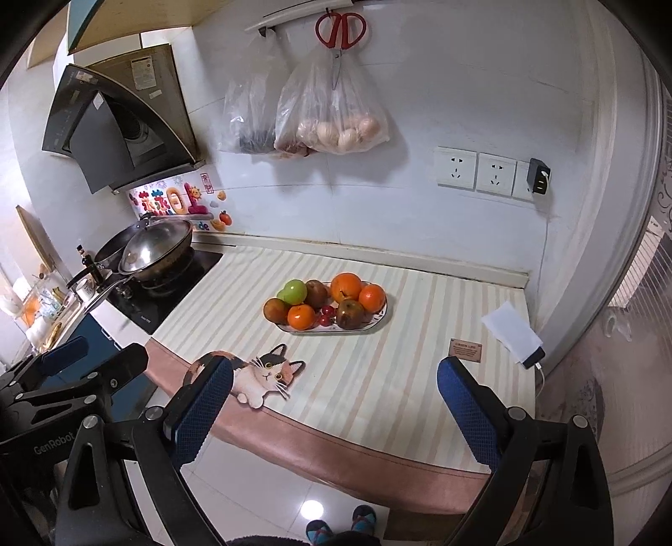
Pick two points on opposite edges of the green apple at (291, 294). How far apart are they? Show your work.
Real size ≈ 5.8 cm
Edges: (286, 302), (302, 282)
Size in the image = √((302 - 286)² + (302 - 282)²) = 26 px
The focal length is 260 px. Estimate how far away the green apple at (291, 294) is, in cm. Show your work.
Depth = focal length × real size / size in the image = 260 × 5.8 / 26 = 58.0 cm
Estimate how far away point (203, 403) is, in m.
0.08
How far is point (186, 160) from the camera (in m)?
0.63
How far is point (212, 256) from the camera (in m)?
0.90
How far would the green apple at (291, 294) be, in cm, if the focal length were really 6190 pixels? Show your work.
Depth = focal length × real size / size in the image = 6190 × 5.8 / 26 = 1380.8 cm
